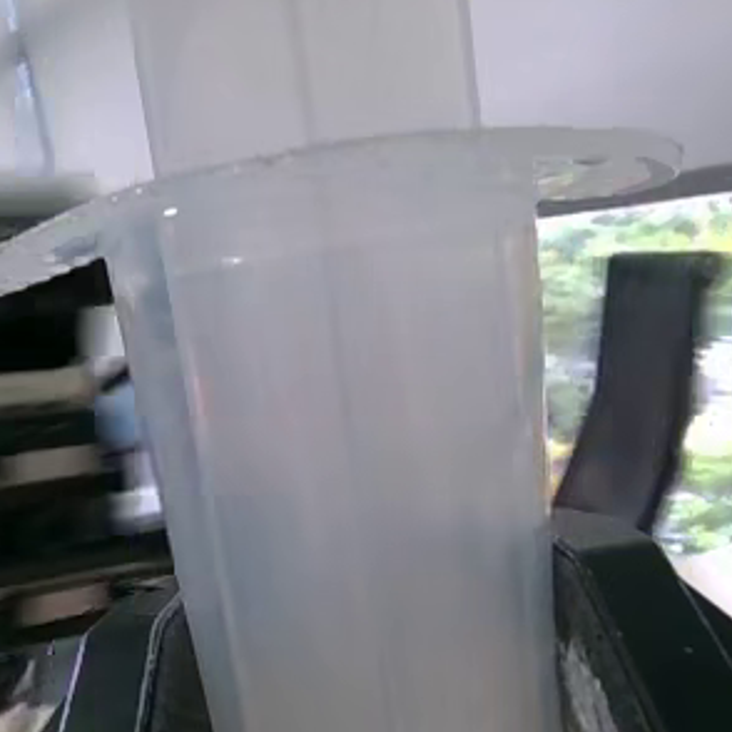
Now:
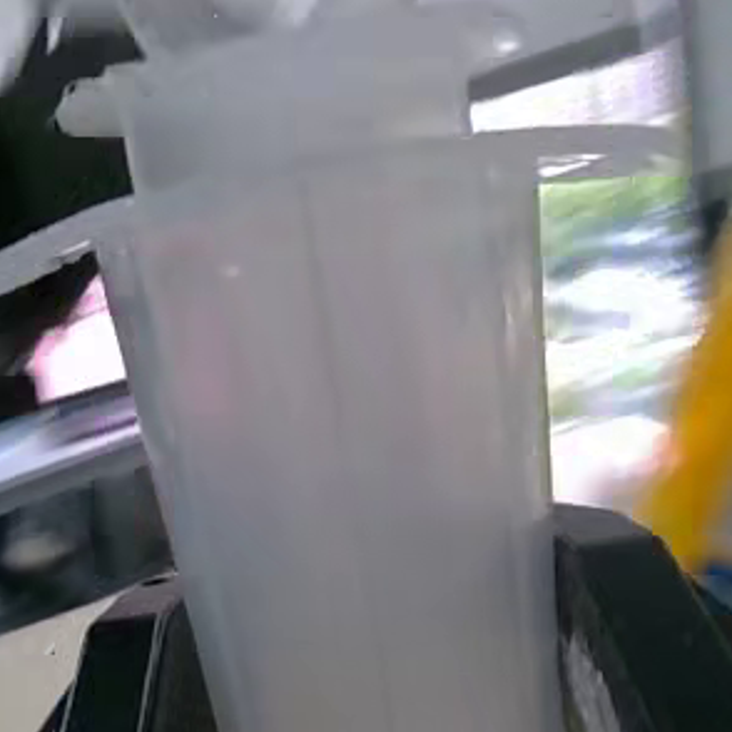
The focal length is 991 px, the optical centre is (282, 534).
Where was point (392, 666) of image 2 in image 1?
moved
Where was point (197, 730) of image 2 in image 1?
on the gripper
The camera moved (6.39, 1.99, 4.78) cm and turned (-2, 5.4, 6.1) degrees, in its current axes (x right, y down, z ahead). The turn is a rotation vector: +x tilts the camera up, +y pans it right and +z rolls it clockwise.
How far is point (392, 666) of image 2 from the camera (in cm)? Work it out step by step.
Match in image 1: it moved, so can't triangulate
Depth ≈ 7.7 cm
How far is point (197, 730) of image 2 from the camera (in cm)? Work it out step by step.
Match in image 1: it moves with the camera, so can't triangulate
Depth ≈ 8.0 cm
